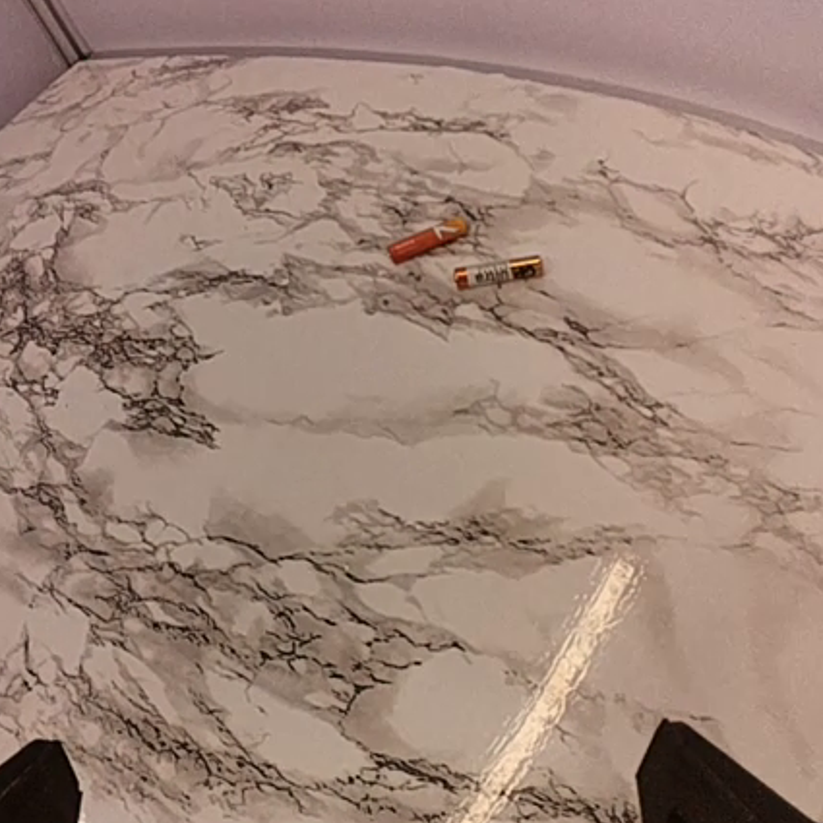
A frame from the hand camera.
Are my finger tips less than 46 cm off from the reddish-orange battery at (425, 239)?
yes
left/right distance from the fingertips to the darker battery at (496, 274)
[cm] No need to be exact. Tell me briefly.
Probably 7 cm right.
After going 20 cm forward, am I still short of the darker battery at (496, 274)?
yes
